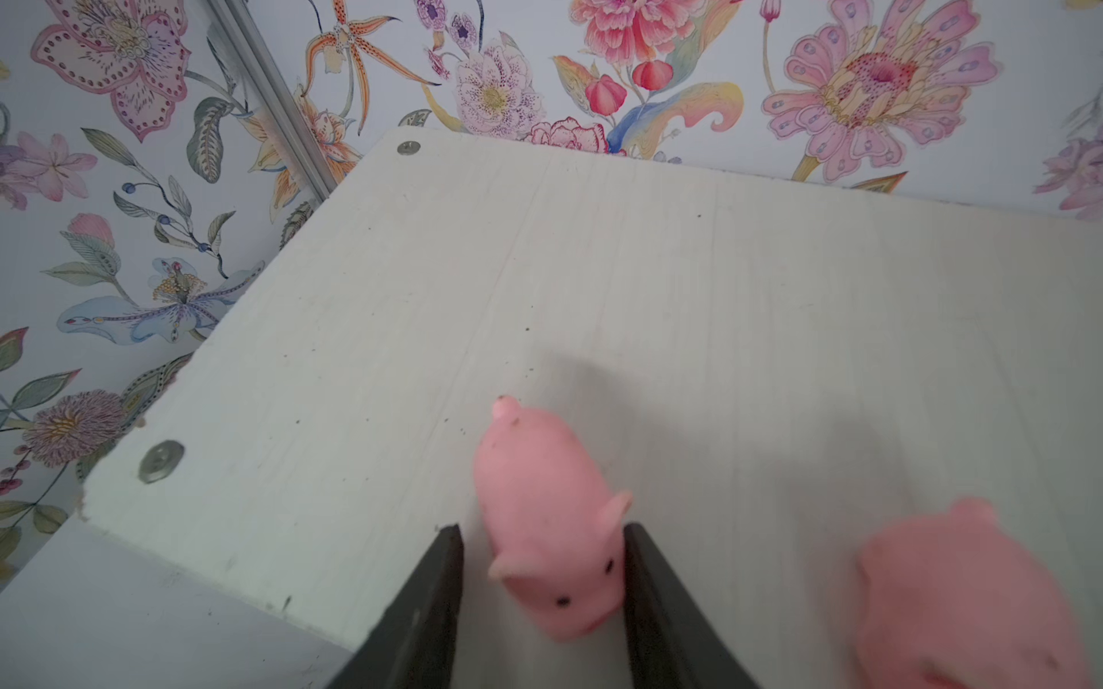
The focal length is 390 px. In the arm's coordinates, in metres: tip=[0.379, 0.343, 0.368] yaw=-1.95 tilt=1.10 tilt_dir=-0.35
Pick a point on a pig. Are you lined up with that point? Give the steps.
Pig: pixel (971, 623)
Going straight down, the gripper lands at: (534, 550)
Gap right in the picture ≈ 0.079 m
Gap up in the picture ≈ -0.016 m
Picture right, in the arm's axes = (cos(yaw), sin(yaw)) = (cos(-1.95), sin(-1.95)) = (-0.370, -0.929)
Picture up, in the arm's axes = (-sin(yaw), cos(yaw)) = (0.929, -0.370)
Move = gap right * picture right + gap up * picture up = 0.079 * (-0.370, -0.929) + (-0.016) * (0.929, -0.370) = (-0.044, -0.067) m
Goal = tip + move = (0.379, 0.343) + (-0.044, -0.067) = (0.335, 0.276) m
Length of the move = sqrt((-0.044)^2 + (-0.067)^2) = 0.080 m
Lined up (within 0.02 m)? 0.080 >= 0.02, so no
